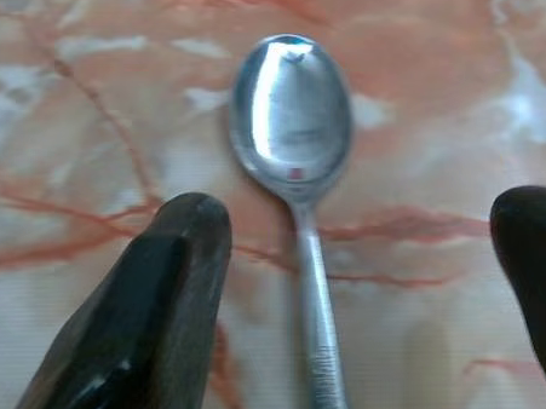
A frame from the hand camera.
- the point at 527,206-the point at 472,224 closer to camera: The point at 527,206.
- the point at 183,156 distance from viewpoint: 0.159 m.
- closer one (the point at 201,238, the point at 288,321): The point at 201,238.
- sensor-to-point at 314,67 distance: 0.160 m.
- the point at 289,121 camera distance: 0.151 m.
